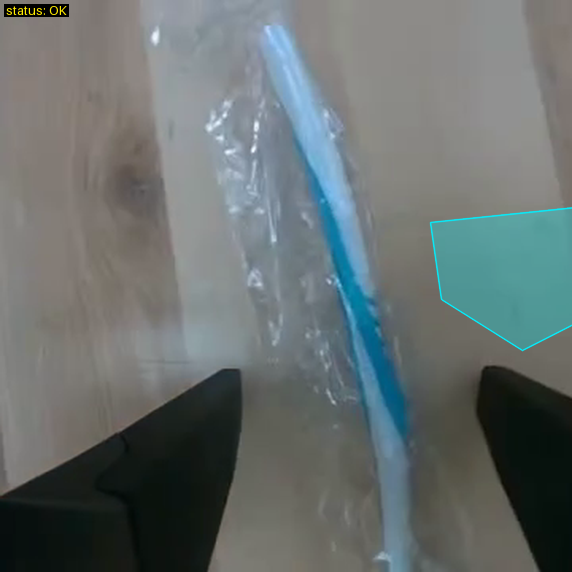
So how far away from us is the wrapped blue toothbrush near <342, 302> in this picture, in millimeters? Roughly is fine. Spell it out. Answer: One hundred nine millimetres
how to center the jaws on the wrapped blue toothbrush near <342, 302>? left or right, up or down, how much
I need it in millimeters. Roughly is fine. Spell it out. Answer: Six millimetres to the left, then sixteen millimetres up
